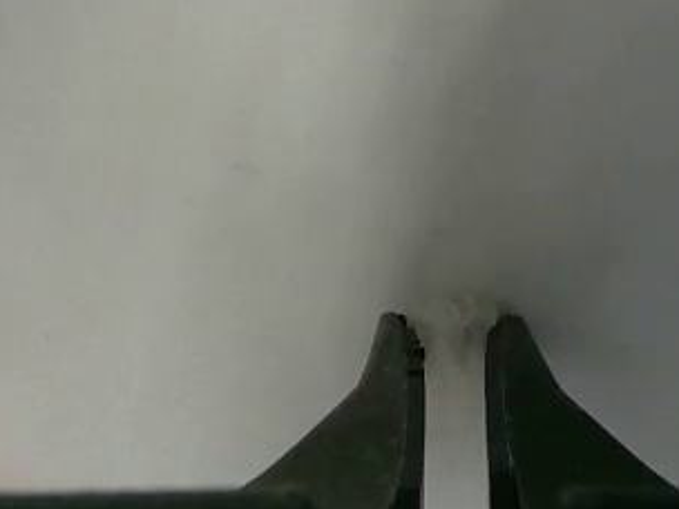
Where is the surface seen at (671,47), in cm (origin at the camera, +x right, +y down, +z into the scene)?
(4.0, -2.5, 10.2)

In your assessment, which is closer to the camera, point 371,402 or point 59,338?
point 371,402

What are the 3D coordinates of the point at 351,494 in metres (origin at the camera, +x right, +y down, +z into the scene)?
(0.001, 0.020, 0.077)

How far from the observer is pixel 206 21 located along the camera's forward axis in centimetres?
12.6

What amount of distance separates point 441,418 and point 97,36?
0.09m

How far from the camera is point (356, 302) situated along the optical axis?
0.15 metres

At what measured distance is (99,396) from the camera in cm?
20.8

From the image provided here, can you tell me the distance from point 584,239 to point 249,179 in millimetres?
54

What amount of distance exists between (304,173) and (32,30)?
4.7 cm

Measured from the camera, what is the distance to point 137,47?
13.4 centimetres

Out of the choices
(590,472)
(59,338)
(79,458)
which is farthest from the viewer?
(79,458)

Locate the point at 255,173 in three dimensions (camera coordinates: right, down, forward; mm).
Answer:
(-13, -13, 143)

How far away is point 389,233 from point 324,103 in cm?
2.4

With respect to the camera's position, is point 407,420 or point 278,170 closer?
point 407,420

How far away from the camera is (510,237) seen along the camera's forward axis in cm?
13.2

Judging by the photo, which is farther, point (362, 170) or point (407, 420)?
point (362, 170)

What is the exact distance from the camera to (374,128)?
5.02 inches

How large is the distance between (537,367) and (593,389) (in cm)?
3.8

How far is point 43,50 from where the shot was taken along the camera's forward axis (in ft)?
0.47

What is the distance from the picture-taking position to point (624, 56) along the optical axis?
105mm

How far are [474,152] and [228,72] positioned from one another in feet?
0.12

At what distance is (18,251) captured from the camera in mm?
181

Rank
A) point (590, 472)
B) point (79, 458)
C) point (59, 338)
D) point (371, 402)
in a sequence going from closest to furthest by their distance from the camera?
point (590, 472)
point (371, 402)
point (59, 338)
point (79, 458)
